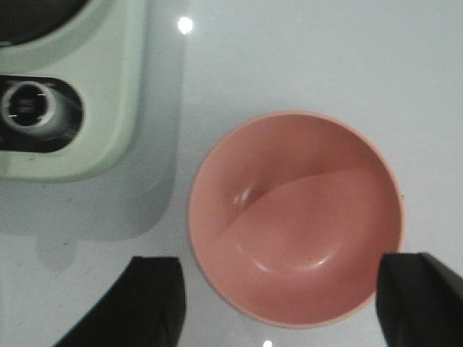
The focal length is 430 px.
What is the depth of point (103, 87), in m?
0.285
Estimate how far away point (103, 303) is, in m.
0.091
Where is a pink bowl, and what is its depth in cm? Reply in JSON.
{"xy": [296, 209], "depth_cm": 30.7}
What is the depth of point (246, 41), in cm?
35.3
